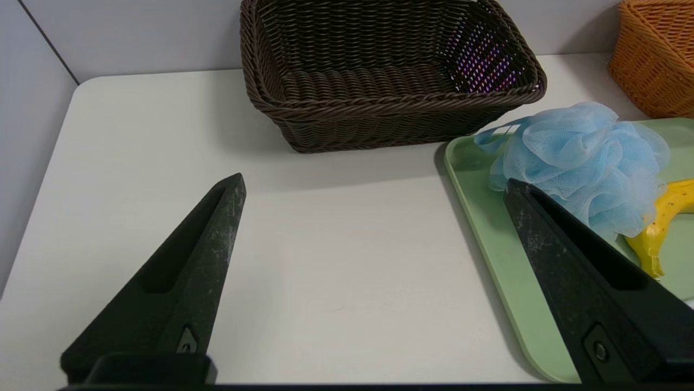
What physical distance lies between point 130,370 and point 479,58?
468 millimetres

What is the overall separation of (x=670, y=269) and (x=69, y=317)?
561 mm

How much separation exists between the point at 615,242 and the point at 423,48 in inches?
12.93

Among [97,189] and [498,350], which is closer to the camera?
[498,350]

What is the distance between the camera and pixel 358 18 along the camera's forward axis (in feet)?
1.401

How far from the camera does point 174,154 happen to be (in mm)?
388

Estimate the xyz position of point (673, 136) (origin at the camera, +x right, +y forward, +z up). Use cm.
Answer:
(43.1, 45.7, 8.2)

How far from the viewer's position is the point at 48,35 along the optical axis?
1.296 feet

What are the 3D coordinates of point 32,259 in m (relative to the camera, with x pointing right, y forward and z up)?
(-0.284, 0.312, -0.056)

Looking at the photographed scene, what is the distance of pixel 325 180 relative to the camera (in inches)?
15.04

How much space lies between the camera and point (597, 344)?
0.078 meters

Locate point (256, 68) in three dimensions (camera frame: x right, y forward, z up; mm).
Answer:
(-83, 320, 119)

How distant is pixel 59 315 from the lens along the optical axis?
0.288 metres

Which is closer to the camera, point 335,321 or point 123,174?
point 335,321

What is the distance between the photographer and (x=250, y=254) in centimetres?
32.9

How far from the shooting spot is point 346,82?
0.457 metres

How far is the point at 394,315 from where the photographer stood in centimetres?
30.7

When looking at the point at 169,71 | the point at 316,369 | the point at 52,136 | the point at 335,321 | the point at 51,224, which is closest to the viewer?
the point at 316,369

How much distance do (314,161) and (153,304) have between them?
33.1 centimetres

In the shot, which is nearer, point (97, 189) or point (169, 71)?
point (97, 189)

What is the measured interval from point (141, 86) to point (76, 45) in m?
0.077

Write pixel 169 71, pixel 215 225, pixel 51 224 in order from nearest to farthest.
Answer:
pixel 215 225, pixel 51 224, pixel 169 71

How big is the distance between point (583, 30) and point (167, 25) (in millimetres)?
584
